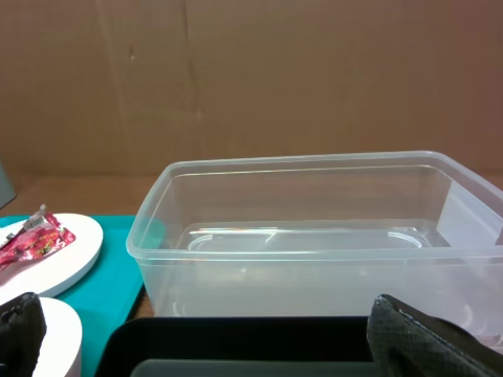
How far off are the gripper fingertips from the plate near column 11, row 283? It's 38.8 centimeters.
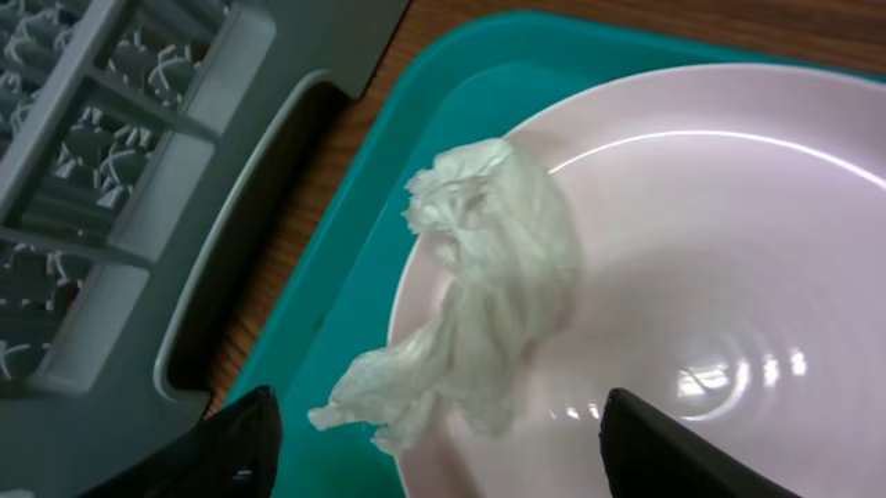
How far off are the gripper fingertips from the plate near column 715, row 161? It's 12.3 centimeters.
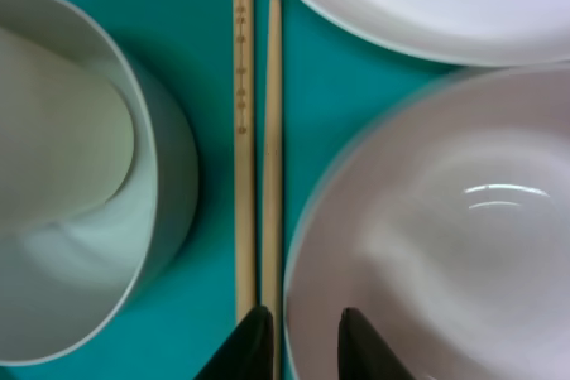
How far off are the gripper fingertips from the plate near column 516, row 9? It's 11.4 centimeters.
